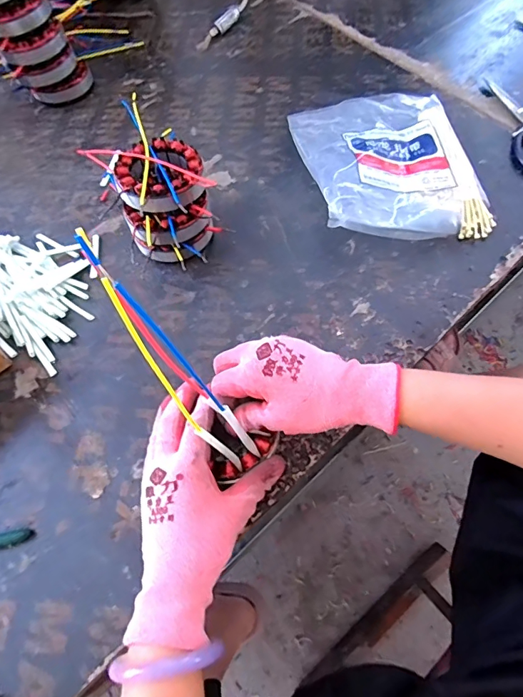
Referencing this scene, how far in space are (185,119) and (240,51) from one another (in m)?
0.168

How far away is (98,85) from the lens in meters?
0.623

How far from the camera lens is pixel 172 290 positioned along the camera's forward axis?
1.516 ft

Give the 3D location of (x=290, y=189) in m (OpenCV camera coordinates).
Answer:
(0.037, -0.198, 0.510)

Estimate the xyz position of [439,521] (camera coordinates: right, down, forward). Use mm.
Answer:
(360, 344, 857)

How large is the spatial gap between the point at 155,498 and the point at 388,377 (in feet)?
0.612

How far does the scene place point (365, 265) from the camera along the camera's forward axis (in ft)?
1.494

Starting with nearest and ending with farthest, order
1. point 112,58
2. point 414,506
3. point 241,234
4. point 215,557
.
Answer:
point 215,557 < point 241,234 < point 112,58 < point 414,506

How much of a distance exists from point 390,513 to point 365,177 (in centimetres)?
68.6

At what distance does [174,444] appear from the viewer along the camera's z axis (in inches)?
13.14

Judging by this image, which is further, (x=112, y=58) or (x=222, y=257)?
(x=112, y=58)

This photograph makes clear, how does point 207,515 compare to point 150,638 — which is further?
point 207,515

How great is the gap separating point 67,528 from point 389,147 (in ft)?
1.705

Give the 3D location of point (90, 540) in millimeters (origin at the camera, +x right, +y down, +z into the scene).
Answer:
(-138, 155, 368)

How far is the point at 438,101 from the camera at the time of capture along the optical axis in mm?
529

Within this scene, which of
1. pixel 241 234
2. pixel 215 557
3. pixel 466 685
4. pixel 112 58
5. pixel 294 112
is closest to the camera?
pixel 215 557

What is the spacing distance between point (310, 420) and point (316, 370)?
0.119 feet

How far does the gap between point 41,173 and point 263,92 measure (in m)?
0.322

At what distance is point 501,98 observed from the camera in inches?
21.01

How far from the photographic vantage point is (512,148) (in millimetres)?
501

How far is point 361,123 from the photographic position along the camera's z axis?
525 millimetres

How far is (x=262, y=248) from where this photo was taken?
0.476 m
